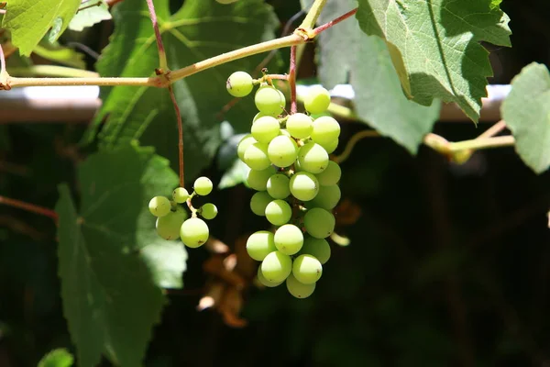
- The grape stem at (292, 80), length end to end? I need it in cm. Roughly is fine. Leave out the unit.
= 3
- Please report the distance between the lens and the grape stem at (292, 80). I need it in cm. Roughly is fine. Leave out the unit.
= 50
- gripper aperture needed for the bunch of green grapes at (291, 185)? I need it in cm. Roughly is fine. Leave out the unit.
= 4
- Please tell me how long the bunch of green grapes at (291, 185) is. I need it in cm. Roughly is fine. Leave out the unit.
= 10
